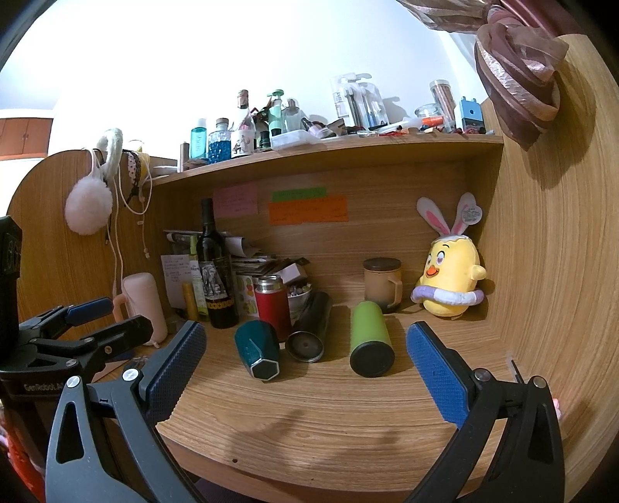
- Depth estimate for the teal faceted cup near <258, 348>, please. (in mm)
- 332 mm.
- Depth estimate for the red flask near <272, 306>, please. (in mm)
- 434 mm.
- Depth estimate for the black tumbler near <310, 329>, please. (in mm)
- 380 mm.
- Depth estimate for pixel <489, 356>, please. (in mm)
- 290 mm.
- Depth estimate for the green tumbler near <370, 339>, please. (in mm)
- 319 mm.
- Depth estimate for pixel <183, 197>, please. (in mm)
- 640 mm.
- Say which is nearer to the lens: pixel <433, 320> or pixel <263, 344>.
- Pixel <263, 344>.
